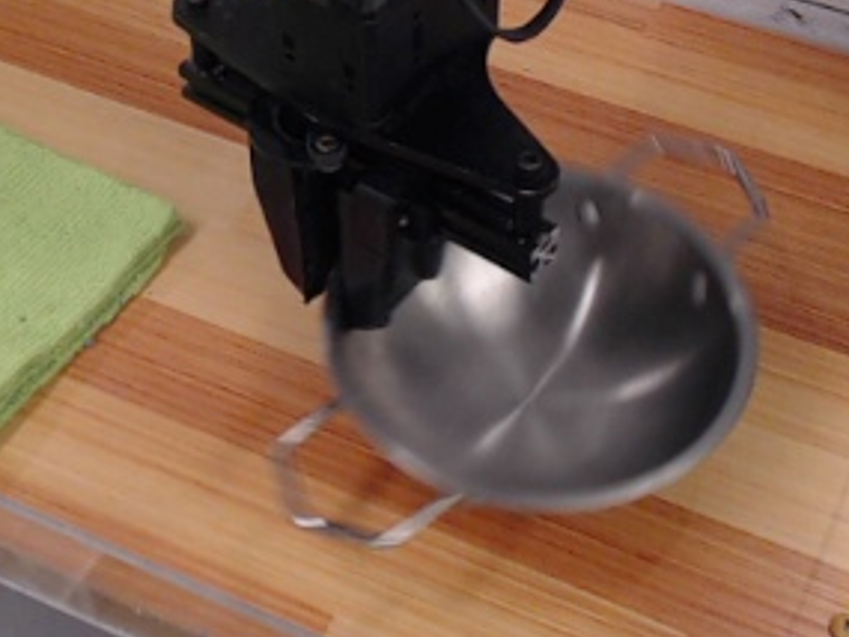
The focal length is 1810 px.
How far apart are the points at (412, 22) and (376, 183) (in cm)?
3.8
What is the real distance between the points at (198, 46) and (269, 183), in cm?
3.7
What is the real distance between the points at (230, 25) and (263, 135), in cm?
2.6
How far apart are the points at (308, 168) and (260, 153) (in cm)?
1.1
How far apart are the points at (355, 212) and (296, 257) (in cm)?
3.7
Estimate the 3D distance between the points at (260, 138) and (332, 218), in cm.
3.6
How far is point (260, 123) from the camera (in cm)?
40.6
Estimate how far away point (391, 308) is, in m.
0.417
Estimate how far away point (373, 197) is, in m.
0.391
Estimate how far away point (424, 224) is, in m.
0.400
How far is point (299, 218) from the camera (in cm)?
42.0
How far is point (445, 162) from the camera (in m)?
0.375
